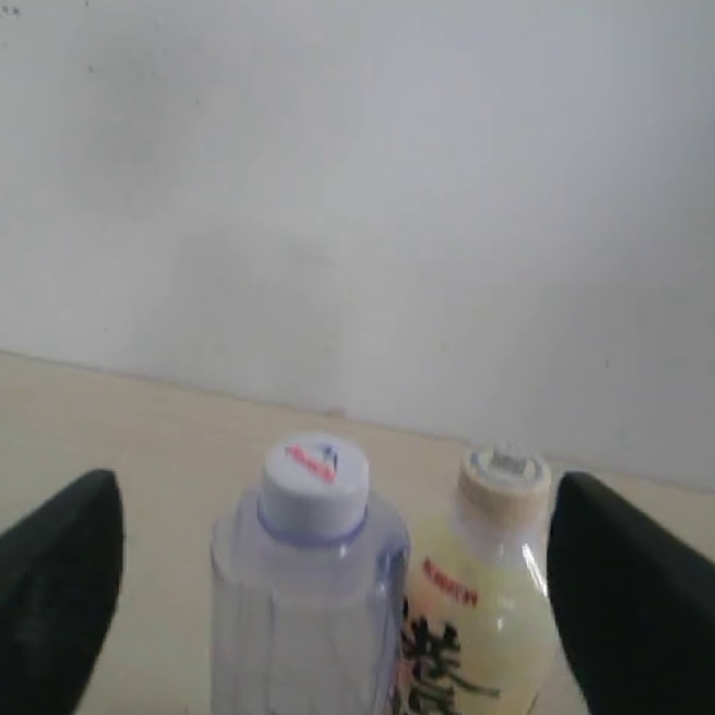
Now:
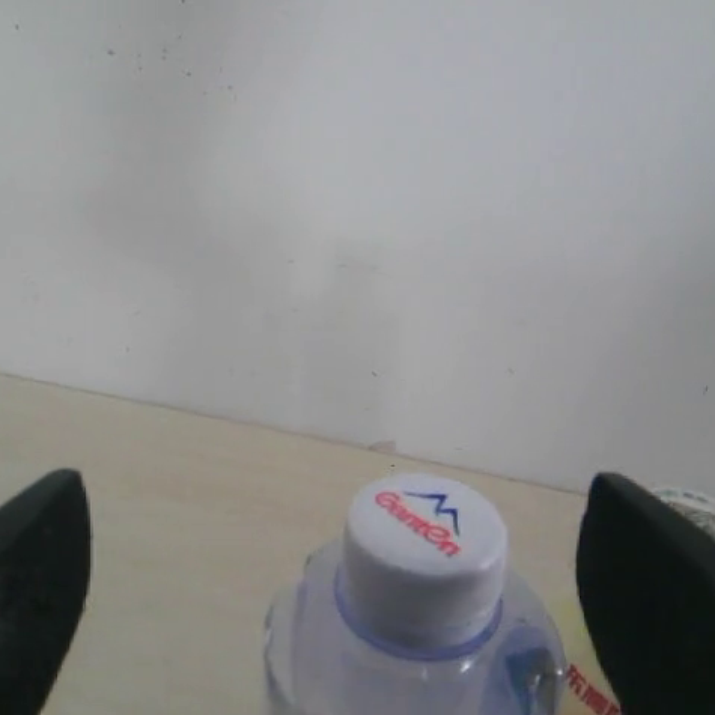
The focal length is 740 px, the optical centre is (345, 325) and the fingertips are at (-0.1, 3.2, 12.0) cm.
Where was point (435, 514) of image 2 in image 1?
[323, 459]
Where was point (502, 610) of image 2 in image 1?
[367, 517]
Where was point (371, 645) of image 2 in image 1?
[278, 539]
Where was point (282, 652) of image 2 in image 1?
[223, 549]
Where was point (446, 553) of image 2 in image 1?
[326, 483]
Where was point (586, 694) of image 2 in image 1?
[434, 576]
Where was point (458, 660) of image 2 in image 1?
[335, 546]
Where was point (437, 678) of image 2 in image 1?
[321, 558]
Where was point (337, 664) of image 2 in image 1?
[258, 553]
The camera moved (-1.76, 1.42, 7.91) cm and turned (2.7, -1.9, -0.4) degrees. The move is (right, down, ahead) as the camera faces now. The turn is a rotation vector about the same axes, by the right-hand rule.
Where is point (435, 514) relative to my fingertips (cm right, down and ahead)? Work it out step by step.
Same point in image 1: (323, 459)
Lens distortion: small
Corrected for the turn = (323, 459) rotated by (-2.7, 1.9, 0.4) degrees = (346, 495)
Parallax in x = 346 - 435 = -89 px
Pixels from centre = 346 - 345 = 1 px
Depth = (focal length * move right - pixels from centre * move ahead) / parallax = (740 * (-1.76) - 1 * 7.91) / (-89) = (-1302.4 - 7.91) / (-89) = -1310.31 / (-89) = 14.7 cm
Right of the camera = (x - centre x) * depth / focal length = (435 - 345) * 14.7 / 740 = 1.8 cm
Down from the camera = (y - centre y) * depth / focal length = (514 - 325) * 14.7 / 740 = 3.8 cm
Offset = (right, down, depth) - fingertips = (1.8, 3.8, 14.7) - (-0.1, 3.2, 12.0) = (1.9, 0.6, 2.7) cm
Between the fingers? no
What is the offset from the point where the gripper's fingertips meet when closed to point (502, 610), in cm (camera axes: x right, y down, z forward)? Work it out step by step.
Same point in image 1: (367, 517)
Lens distortion: small
Corrected for the turn = (367, 517) rotated by (-2.7, 1.9, 0.4) degrees = (391, 555)
Parallax in x = 391 - 502 = -111 px
Pixels from centre = 391 - 345 = 46 px
Depth = (focal length * move right - pixels from centre * move ahead) / parallax = (740 * (-1.76) - 46 * 7.91) / (-111) = (-1302.4 - 363.86) / (-111) = -1666.26 / (-111) = 15.0 cm
Right of the camera = (x - centre x) * depth / focal length = (502 - 345) * 15.0 / 740 = 3.2 cm
Down from the camera = (y - centre y) * depth / focal length = (610 - 325) * 15.0 / 740 = 5.8 cm
Offset = (right, down, depth) - fingertips = (3.2, 5.8, 15.0) - (-0.1, 3.2, 12.0) = (3.3, 2.6, 3.0) cm
Between the fingers? no
